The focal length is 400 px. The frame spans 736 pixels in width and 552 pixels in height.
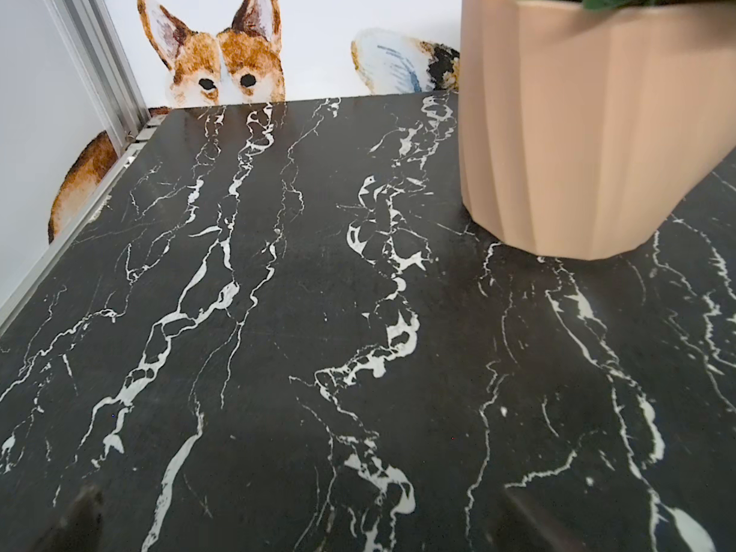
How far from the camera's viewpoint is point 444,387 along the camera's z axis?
0.634 feet

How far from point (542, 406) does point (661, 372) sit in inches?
2.16

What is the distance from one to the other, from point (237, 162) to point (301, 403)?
21.9 cm

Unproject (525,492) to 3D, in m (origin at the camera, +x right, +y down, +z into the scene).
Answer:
(0.058, 0.078, 0.165)

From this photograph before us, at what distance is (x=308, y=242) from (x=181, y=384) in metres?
0.114

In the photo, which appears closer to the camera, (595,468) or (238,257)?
(595,468)

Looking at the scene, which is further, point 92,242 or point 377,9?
point 377,9

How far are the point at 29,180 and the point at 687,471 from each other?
462 mm

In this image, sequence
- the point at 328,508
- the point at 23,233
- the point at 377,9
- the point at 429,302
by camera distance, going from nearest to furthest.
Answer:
1. the point at 328,508
2. the point at 429,302
3. the point at 23,233
4. the point at 377,9

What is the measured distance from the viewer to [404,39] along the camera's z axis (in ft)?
1.289

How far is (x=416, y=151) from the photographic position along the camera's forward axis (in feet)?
1.071

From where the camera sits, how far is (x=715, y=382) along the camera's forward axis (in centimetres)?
19.6

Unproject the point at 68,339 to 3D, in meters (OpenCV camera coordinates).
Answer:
(-0.176, 0.035, 0.211)

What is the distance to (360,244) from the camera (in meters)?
0.259

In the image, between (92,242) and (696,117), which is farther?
(92,242)

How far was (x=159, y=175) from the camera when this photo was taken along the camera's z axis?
1.060ft

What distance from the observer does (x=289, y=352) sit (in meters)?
0.206

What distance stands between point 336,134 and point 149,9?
0.230m

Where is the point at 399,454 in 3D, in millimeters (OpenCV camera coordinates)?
(12, 71, 173)

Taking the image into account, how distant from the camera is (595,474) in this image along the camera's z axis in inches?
6.70

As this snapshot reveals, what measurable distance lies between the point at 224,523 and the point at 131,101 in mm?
435

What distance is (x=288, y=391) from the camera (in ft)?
0.627

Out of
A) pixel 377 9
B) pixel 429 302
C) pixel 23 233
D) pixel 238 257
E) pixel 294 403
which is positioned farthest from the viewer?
pixel 377 9
